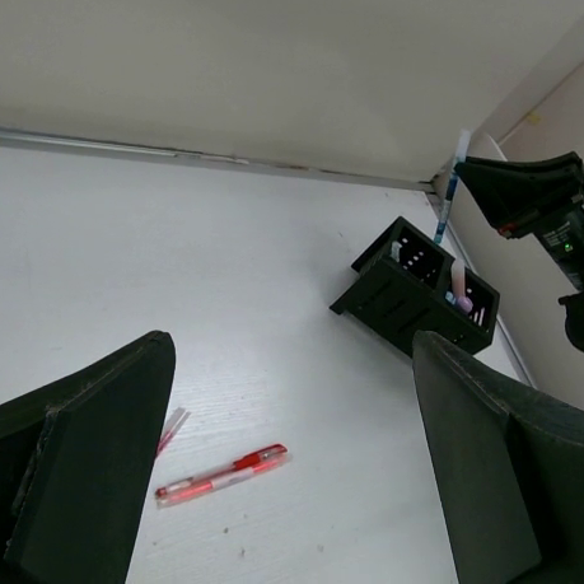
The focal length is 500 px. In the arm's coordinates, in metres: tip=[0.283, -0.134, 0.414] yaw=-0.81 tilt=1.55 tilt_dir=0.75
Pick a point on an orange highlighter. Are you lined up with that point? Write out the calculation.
Orange highlighter: at (270, 457)
Where the gripper would land if lowered vertically: (89, 554)
Offset right in the image ≈ 0.166 m
Offset up in the image ≈ 0.109 m
Image right, in the arm's axes = (cos(yaw), sin(yaw)) = (cos(-0.81), sin(-0.81)) = (0.689, -0.724)
Image up, in the arm's axes = (-sin(yaw), cos(yaw)) = (0.724, 0.689)
Move = offset right * image right + offset up * image up = 0.166 * (0.689, -0.724) + 0.109 * (0.724, 0.689) = (0.193, -0.045) m
New position = tip + move = (0.283, -0.134) + (0.193, -0.045) = (0.476, -0.179) m
Distance to move = sqrt(0.193^2 + (-0.045)^2) = 0.198 m
Lined up (within 0.02 m)? 0.198 >= 0.02, so no
